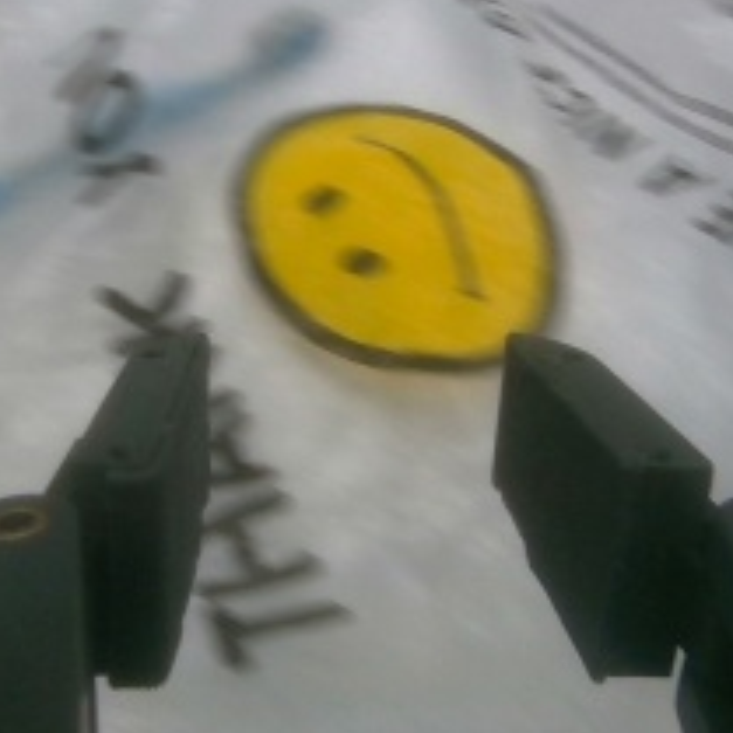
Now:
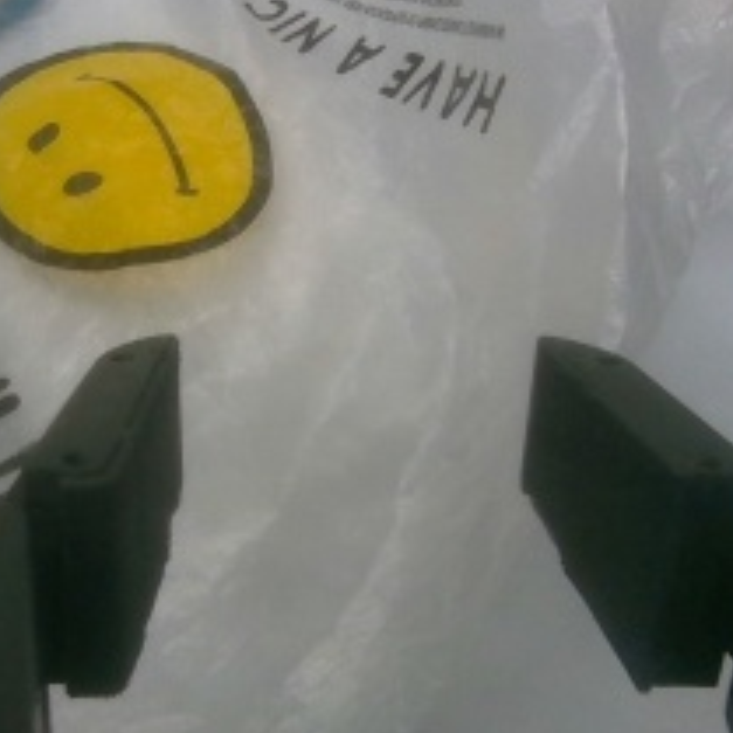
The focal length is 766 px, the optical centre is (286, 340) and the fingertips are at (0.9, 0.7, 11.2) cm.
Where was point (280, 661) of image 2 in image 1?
out of view
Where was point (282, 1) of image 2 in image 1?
[587, 96]
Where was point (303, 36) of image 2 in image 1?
[611, 142]
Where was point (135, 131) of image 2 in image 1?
[418, 213]
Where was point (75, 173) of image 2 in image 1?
[352, 248]
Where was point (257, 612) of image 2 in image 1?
out of view
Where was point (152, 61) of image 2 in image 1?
[437, 135]
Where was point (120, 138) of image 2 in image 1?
[402, 218]
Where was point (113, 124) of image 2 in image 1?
[395, 200]
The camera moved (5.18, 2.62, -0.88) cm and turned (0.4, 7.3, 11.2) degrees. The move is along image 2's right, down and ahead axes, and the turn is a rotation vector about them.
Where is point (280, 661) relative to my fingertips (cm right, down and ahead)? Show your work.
Match in image 1: out of view, so can't triangulate
Estimated depth ≈ 16.3 cm
Right of the camera = (x − centre x) × depth / focal length = (280 − 286) × 16.3 / 766 = -0.1 cm
Down from the camera = (y − centre y) × depth / focal length = (661 − 340) × 16.3 / 766 = 6.8 cm
From the fingertips = (right, down, depth) − fingertips = (-0.1, 6.8, 16.3) − (0.9, 0.7, 11.2) = (-1.0, 6.1, 5.1) cm
If I closed now, would that point be between the fingertips? no
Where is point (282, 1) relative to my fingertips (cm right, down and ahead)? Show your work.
Match in image 1: (587, 96)
Lens distortion: small
Without the rotation = (587, 96) rotated by (-0.4, -7.3, -11.2) degrees = (430, 68)
Shift in x = 430 − 282 = 148 px
Pixels from centre = 430 − 286 = 144 px
Depth = (focal length × move right − pixels from centre × move ahead) / shift = (766 × 5.18 − 144 × (-0.88)) / 148 = (3967.88 − (-126.72)) / 148 = 4094.6 / 148 = 27.7 cm
Right of the camera = (x − centre x) × depth / focal length = (282 − 286) × 27.7 / 766 = -0.1 cm
Down from the camera = (y − centre y) × depth / focal length = (1 − 340) × 27.7 / 766 = -12.3 cm
From the fingertips = (right, down, depth) − fingertips = (-0.1, -12.3, 27.7) − (0.9, 0.7, 11.2) = (-1.0, -13.0, 16.5) cm
If I closed now, would that point be between the fingertips? no
